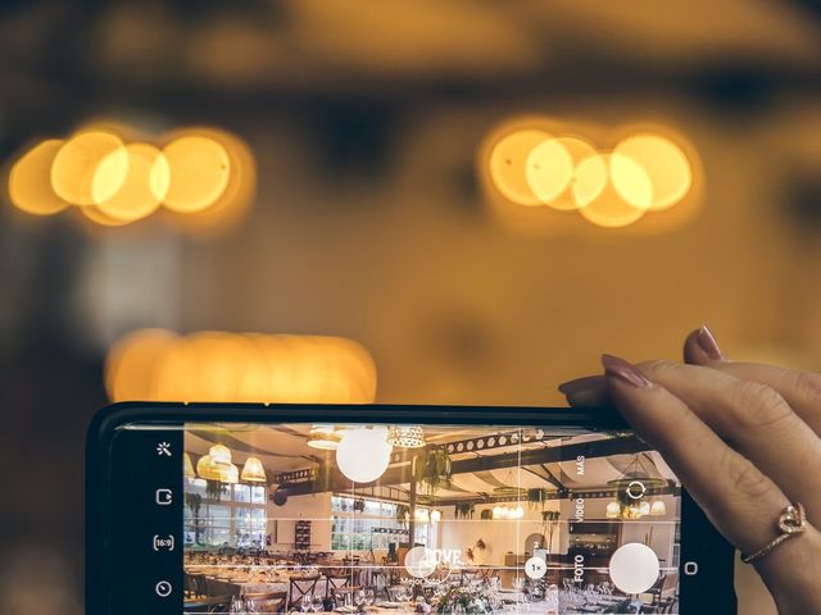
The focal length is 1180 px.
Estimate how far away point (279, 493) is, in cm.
31.0
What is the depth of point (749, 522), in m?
0.285
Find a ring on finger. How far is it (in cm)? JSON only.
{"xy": [785, 529], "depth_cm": 28.3}
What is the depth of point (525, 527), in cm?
31.4
